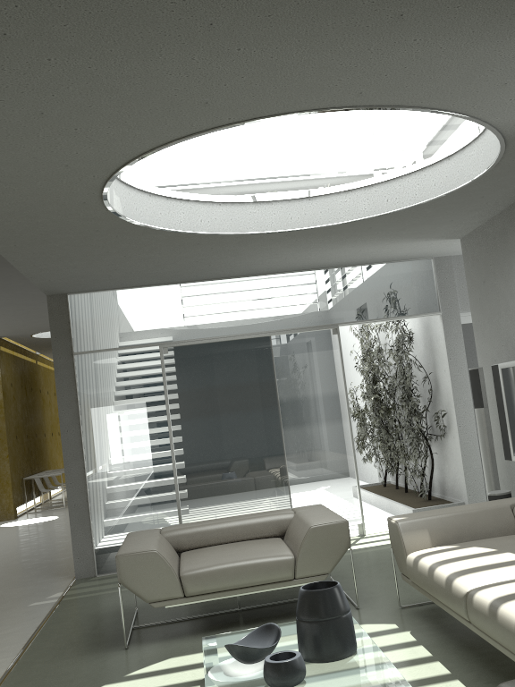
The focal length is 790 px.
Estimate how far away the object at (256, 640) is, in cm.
364.3
